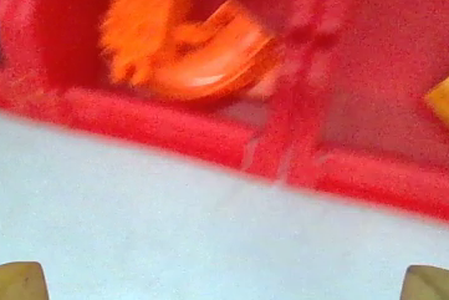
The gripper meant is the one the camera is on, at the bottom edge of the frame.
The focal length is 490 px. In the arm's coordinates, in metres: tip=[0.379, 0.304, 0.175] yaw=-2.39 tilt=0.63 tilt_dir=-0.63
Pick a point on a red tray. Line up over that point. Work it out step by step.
Red tray: pixel (183, 126)
Where the gripper would land: (266, 224)
Error right in the image ~ -0.034 m
Error up in the image ~ 0.046 m
Image right, in the arm's axes = (cos(yaw), sin(yaw)) = (cos(-2.39), sin(-2.39)) = (-0.731, -0.683)
Image up, in the arm's axes = (-sin(yaw), cos(yaw)) = (0.683, -0.731)
Move = error right * image right + error up * image up = -0.034 * (-0.731, -0.683) + 0.046 * (0.683, -0.731) = (0.056, -0.010) m
Target = tip + move = (0.379, 0.304) + (0.056, -0.010) = (0.435, 0.294) m
Length of the move = sqrt(0.056**2 + (-0.010)**2) = 0.057 m
Already lined up (within 0.02 m)? 0.057 >= 0.02, so no
